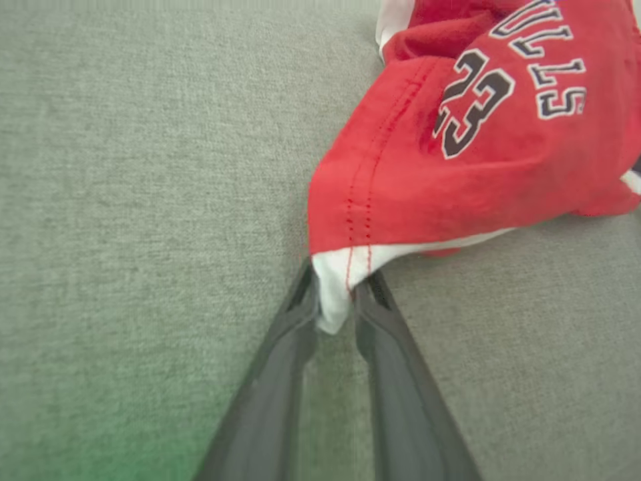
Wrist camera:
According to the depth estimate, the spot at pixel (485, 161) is 0.104 metres from the camera.
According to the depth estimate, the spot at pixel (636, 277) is 0.162 metres from the camera.
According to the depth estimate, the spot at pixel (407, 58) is 0.165 metres from the camera.
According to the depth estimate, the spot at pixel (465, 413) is 0.098 metres from the camera.
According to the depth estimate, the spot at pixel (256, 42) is 0.167 metres from the camera.
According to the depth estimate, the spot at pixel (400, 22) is 0.186 metres from the camera.
